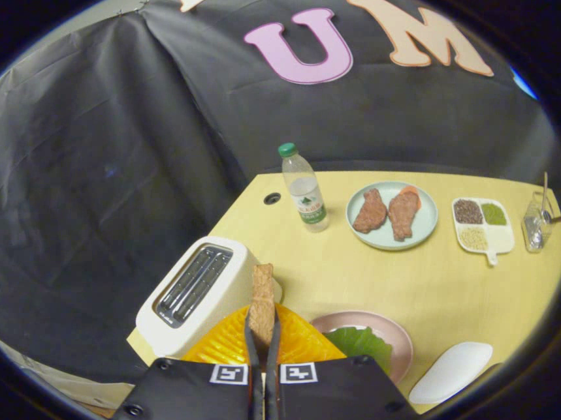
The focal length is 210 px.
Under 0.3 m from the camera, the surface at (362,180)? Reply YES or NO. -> NO
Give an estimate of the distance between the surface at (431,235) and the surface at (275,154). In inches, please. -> approx 24.2 in
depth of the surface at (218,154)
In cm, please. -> That's 85.3 cm.
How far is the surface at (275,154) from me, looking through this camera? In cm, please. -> Approximately 78.3 cm.
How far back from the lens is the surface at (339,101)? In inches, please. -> Estimated at 21.9 in.
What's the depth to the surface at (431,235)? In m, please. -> 0.360 m.
